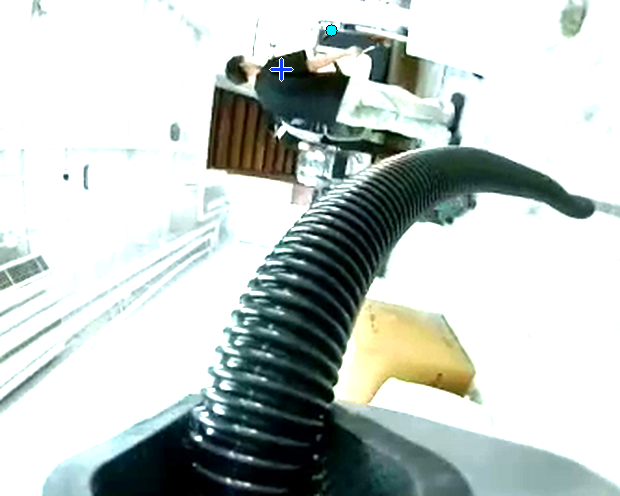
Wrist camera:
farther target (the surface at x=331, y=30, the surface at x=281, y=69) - the surface at x=331, y=30
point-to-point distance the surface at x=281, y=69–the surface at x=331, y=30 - 8.3 ft
